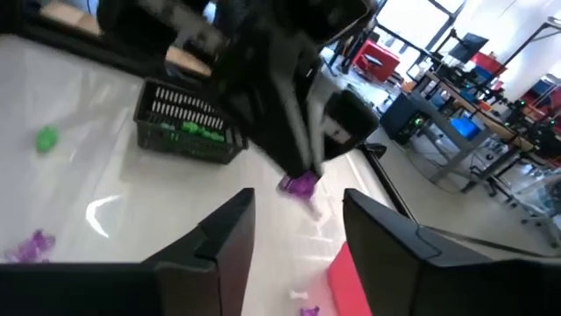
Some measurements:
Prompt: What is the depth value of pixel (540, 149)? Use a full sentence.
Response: Pixel (540, 149) is at a depth of 293 centimeters.

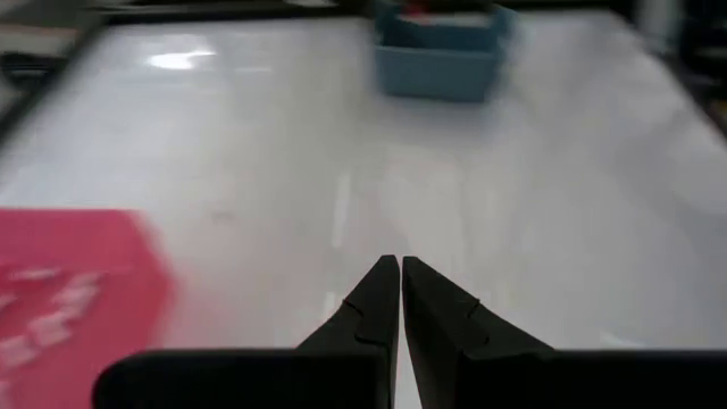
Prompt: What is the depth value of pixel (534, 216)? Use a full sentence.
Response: Pixel (534, 216) is at a depth of 30 centimeters.

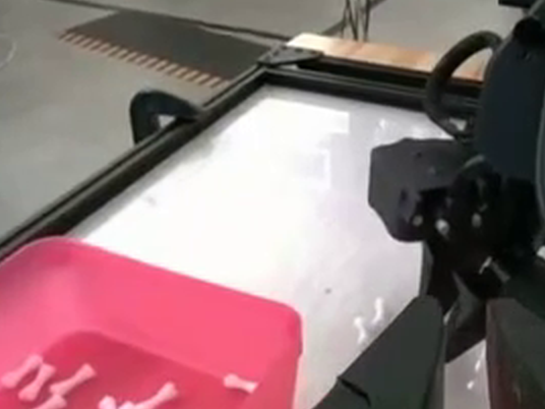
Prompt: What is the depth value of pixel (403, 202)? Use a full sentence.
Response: Pixel (403, 202) is at a depth of 31 centimeters.

